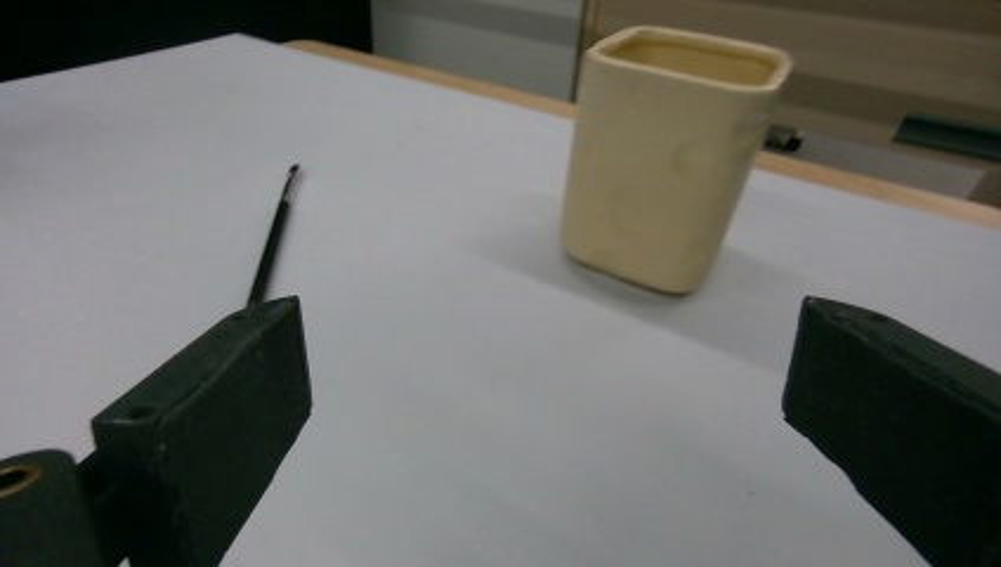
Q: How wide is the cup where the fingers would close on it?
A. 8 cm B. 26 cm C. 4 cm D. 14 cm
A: A
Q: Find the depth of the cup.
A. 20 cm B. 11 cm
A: A
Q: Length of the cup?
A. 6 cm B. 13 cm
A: B
